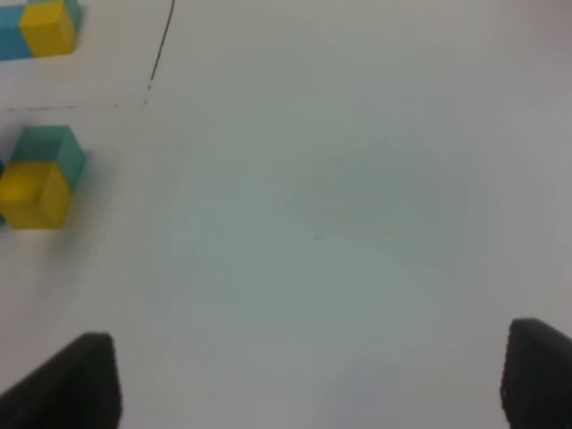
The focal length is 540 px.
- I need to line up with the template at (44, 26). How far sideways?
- 203 mm left.
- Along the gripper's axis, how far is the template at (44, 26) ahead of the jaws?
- 383 mm.
